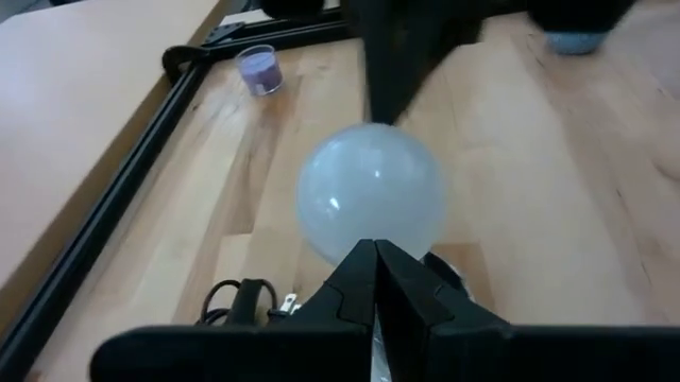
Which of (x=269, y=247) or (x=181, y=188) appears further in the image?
(x=181, y=188)

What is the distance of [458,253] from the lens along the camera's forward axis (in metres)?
0.25

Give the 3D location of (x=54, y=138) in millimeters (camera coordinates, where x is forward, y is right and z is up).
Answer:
(463, -392, 76)

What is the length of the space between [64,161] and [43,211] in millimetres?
86

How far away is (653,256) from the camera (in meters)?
0.22

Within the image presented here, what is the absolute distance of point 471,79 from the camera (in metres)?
0.38

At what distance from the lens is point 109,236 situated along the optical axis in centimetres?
32.5

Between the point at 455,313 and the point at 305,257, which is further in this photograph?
the point at 305,257

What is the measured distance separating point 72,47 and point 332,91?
0.65 m

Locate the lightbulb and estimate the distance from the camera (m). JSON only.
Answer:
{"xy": [371, 202], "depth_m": 0.122}

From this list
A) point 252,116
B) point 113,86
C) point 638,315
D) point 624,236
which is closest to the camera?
point 638,315

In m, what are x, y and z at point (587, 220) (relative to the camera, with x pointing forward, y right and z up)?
(0.242, 0.173, -0.018)

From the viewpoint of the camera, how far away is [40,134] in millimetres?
481

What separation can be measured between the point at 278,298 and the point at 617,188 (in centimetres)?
26.4

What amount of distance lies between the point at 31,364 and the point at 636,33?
0.64 m

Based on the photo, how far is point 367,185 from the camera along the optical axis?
0.405 ft

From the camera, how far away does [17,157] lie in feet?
1.48

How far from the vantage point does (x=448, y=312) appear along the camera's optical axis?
0.06 m
